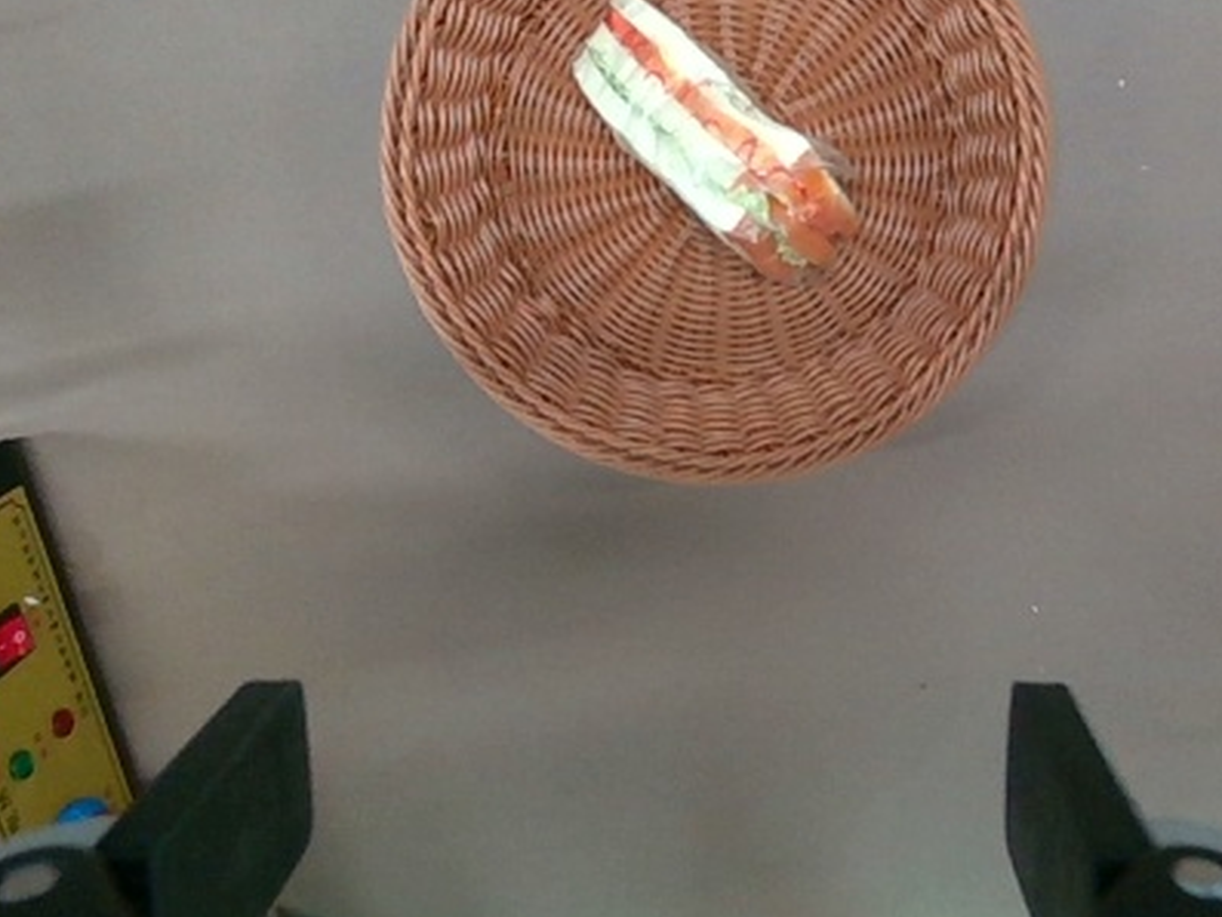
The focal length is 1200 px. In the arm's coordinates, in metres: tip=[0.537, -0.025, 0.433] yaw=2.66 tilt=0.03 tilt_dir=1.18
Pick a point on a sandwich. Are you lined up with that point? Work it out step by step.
Sandwich: pixel (709, 133)
Spot straight below the gripper: (723, 261)
Error right in the image ≈ -0.003 m
Error up in the image ≈ 0.065 m
Image right, in the arm's axes = (cos(yaw), sin(yaw)) = (cos(2.66), sin(2.66)) = (-0.886, 0.463)
Image up, in the arm's axes = (-sin(yaw), cos(yaw)) = (-0.463, -0.886)
Move = error right * image right + error up * image up = -0.003 * (-0.886, 0.463) + 0.065 * (-0.463, -0.886) = (-0.027, -0.059) m
New position = tip + move = (0.537, -0.025) + (-0.027, -0.059) = (0.510, -0.084) m
Distance to move = sqrt((-0.027)^2 + (-0.059)^2) = 0.065 m
Lined up (within 0.02 m)? 0.065 >= 0.02, so no
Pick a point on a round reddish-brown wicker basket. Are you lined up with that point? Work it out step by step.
Round reddish-brown wicker basket: pixel (472, 275)
Spot straight below the gripper: (723, 261)
Error right in the image ≈ -0.117 m
Error up in the image ≈ -0.003 m
Image right, in the arm's axes = (cos(yaw), sin(yaw)) = (cos(2.66), sin(2.66)) = (-0.886, 0.463)
Image up, in the arm's axes = (-sin(yaw), cos(yaw)) = (-0.463, -0.886)
Move = error right * image right + error up * image up = -0.117 * (-0.886, 0.463) + (-0.003) * (-0.463, -0.886) = (0.105, -0.052) m
New position = tip + move = (0.537, -0.025) + (0.105, -0.052) = (0.642, -0.077) m
Distance to move = sqrt(0.105^2 + (-0.052)^2) = 0.117 m
Lined up (within 0.02 m)? 0.117 >= 0.02, so no
